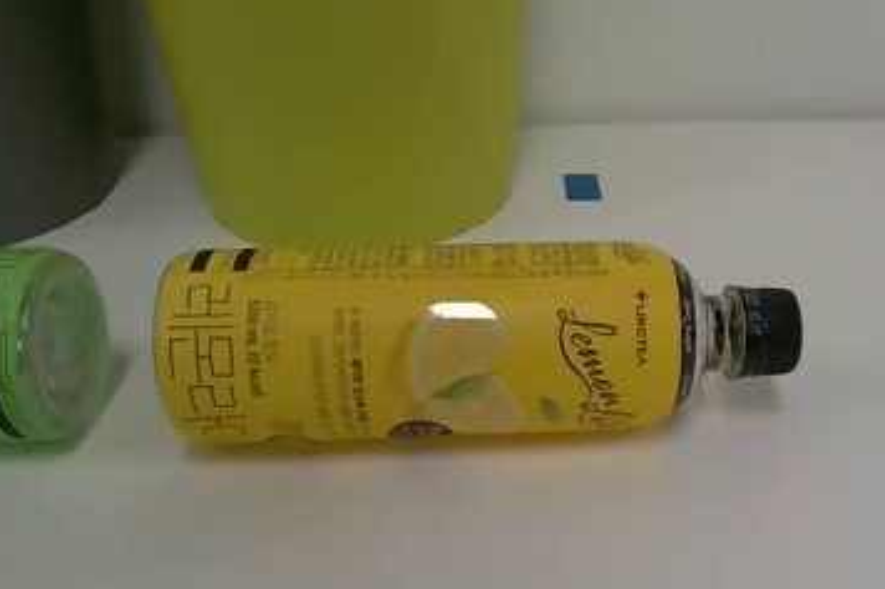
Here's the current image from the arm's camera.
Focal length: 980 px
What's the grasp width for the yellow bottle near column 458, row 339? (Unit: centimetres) 6.1 cm
